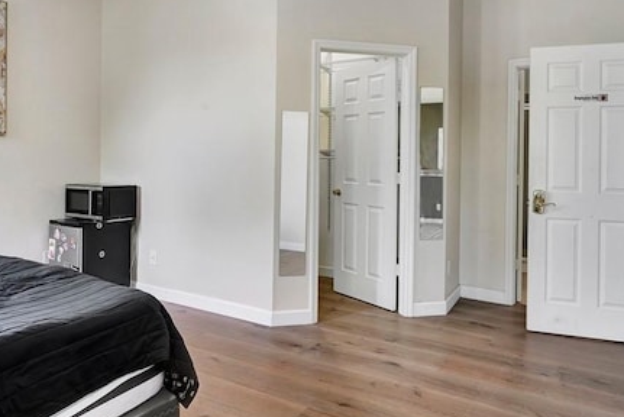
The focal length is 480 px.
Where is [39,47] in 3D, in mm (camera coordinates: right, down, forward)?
(-2280, -1352, 3866)

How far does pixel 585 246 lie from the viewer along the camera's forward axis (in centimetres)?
350

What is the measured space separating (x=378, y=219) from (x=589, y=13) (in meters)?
2.33

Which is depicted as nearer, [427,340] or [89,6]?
[427,340]

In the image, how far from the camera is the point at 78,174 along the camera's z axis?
14.0ft

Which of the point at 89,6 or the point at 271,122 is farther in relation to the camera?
the point at 89,6

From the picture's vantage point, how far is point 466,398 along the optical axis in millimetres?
2561

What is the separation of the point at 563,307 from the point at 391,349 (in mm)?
1349

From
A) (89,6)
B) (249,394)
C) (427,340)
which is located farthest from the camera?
(89,6)

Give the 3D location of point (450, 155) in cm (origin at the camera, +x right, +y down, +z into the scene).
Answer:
(115, -44, 402)

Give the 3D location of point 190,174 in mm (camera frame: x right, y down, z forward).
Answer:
(-1011, -285, 3921)

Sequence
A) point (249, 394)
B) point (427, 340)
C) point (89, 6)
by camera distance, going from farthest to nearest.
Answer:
point (89, 6), point (427, 340), point (249, 394)

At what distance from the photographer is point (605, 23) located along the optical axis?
3803mm

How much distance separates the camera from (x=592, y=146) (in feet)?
11.3

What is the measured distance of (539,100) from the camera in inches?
139

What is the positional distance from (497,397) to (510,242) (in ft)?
6.30

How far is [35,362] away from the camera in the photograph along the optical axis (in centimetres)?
141

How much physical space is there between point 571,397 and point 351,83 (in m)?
2.89

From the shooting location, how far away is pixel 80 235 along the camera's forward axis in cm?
380

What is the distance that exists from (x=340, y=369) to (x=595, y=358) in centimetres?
166

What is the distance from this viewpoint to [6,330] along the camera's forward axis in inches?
56.0

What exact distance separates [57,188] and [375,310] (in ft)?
9.60

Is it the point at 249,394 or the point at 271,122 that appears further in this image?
the point at 271,122
